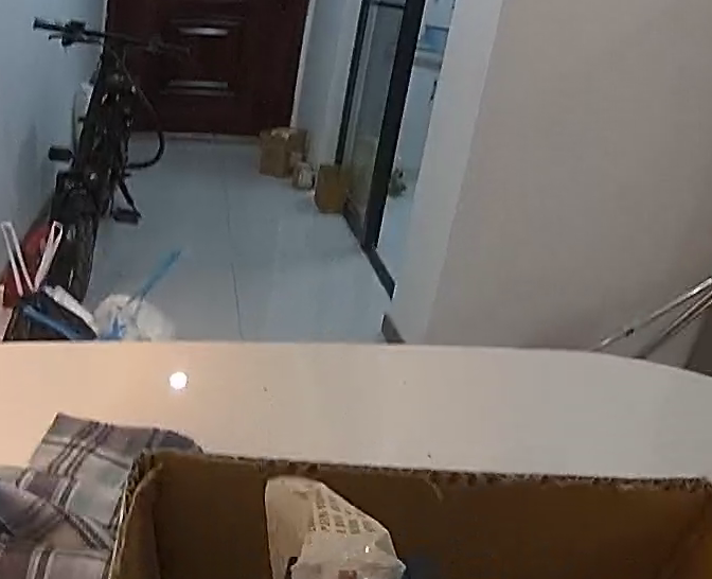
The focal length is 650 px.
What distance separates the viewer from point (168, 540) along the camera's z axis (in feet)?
0.642

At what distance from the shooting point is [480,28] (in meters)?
1.471

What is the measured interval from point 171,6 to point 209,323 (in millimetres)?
2506

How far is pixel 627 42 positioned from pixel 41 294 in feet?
4.949

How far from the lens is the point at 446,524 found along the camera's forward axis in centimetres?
19.6

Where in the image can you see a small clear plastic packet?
(337, 577)

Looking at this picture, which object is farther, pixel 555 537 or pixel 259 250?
pixel 259 250

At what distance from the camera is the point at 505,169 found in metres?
1.546

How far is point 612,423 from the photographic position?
431 mm

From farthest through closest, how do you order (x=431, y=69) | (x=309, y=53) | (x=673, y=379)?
(x=309, y=53), (x=431, y=69), (x=673, y=379)

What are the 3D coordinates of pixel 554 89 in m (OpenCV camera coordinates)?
(0.468, -0.494, 1.473)

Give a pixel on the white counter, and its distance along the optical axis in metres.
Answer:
(363,390), 0.416 metres

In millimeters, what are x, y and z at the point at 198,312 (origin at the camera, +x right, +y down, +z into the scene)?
(-491, 63, 2004)

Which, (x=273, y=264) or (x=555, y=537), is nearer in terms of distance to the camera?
(x=555, y=537)

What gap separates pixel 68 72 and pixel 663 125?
2.416 meters

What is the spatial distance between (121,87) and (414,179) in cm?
119.5

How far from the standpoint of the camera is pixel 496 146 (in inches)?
59.50

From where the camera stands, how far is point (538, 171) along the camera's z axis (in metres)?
1.563

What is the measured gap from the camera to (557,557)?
208 millimetres
